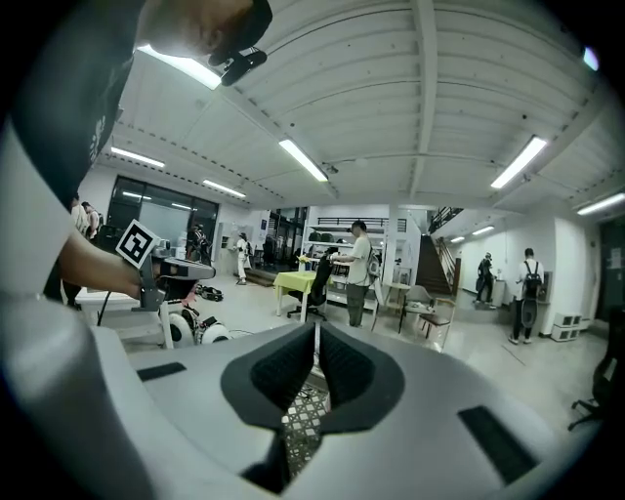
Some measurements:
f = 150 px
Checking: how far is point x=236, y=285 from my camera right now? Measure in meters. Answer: 3.70 m
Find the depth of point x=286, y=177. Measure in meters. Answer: 3.25 m
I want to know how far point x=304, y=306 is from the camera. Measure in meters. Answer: 2.12 m
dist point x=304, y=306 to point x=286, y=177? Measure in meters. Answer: 2.86 m
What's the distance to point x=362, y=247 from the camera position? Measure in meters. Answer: 1.93 m
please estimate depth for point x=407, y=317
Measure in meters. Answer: 2.65 m
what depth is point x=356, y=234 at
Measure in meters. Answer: 2.07 m
